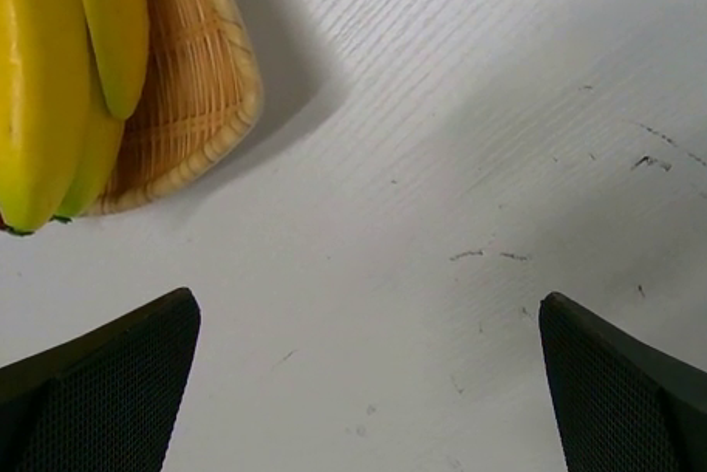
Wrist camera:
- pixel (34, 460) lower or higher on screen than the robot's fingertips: lower
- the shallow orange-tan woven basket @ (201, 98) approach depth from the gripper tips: 13.4 centimeters
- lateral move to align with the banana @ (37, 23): left: 12.7 centimeters
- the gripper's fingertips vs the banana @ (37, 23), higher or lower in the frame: lower
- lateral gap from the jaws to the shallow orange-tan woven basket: left: 7.9 centimeters
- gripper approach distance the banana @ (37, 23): 12.0 centimeters
